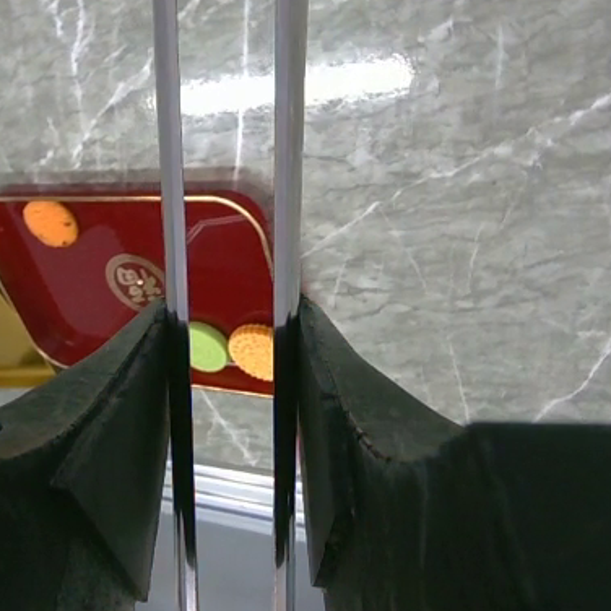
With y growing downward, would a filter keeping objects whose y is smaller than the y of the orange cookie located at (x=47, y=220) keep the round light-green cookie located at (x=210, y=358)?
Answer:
no
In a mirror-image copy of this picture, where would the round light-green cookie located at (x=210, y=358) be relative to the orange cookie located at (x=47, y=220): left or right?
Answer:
left
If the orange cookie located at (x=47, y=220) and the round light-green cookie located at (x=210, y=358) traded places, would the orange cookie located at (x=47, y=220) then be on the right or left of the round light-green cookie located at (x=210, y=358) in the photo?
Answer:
right
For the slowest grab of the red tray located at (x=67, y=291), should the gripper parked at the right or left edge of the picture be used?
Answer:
right
